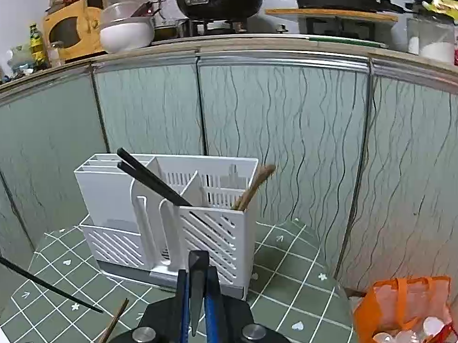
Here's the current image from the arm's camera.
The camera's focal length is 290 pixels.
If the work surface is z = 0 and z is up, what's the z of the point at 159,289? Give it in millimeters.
About 0mm
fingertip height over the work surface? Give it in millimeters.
About 235mm
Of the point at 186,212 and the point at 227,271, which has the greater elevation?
The point at 186,212
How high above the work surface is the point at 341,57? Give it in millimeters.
About 291mm
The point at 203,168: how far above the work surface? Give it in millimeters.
About 167mm
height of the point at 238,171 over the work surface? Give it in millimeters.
About 166mm
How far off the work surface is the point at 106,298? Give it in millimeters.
About 0mm
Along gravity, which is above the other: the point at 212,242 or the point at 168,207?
The point at 168,207
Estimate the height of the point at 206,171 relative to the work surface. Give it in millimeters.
About 163mm
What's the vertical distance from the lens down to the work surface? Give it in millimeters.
About 338mm
